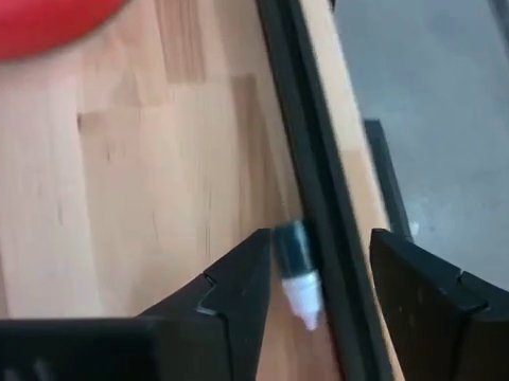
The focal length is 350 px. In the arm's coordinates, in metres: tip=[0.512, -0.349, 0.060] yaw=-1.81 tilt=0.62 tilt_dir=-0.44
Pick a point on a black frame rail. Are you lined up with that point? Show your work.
Black frame rail: pixel (313, 191)
Going straight down, the gripper lands at: (304, 255)
Gap right in the picture: about 0.004 m
Gap up in the picture: about 0.030 m
Picture right, in the arm's axes = (cos(yaw), sin(yaw)) = (cos(-1.81), sin(-1.81)) = (-0.237, -0.972)
Picture up, in the arm's axes = (-sin(yaw), cos(yaw)) = (0.972, -0.237)
Move = gap right * picture right + gap up * picture up = 0.004 * (-0.237, -0.972) + 0.030 * (0.972, -0.237) = (0.028, -0.011) m
Target = tip + move = (0.512, -0.349) + (0.028, -0.011) = (0.540, -0.360) m
Length of the move = sqrt(0.028^2 + (-0.011)^2) = 0.030 m
Lined up (within 0.02 m)? 0.030 >= 0.02, so no
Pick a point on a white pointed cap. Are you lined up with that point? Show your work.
White pointed cap: pixel (299, 282)
Going straight down, the gripper lands at: (304, 255)
Gap right in the picture: about -0.002 m
Gap up in the picture: about -0.012 m
Picture right, in the arm's axes = (cos(yaw), sin(yaw)) = (cos(-1.81), sin(-1.81)) = (-0.237, -0.972)
Picture up, in the arm's axes = (-sin(yaw), cos(yaw)) = (0.972, -0.237)
Move = gap right * picture right + gap up * picture up = -0.002 * (-0.237, -0.972) + (-0.012) * (0.972, -0.237) = (-0.011, 0.005) m
Target = tip + move = (0.512, -0.349) + (-0.011, 0.005) = (0.501, -0.344) m
Length of the move = sqrt((-0.011)^2 + 0.005^2) = 0.012 m
Lined up (within 0.02 m)? 0.012 < 0.02, so yes
